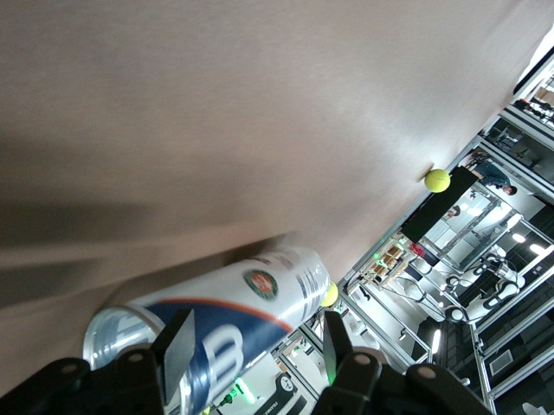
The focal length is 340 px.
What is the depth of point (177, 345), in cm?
13.3
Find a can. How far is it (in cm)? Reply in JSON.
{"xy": [260, 290], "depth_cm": 22.4}
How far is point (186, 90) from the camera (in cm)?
11.5
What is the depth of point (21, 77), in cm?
7.7
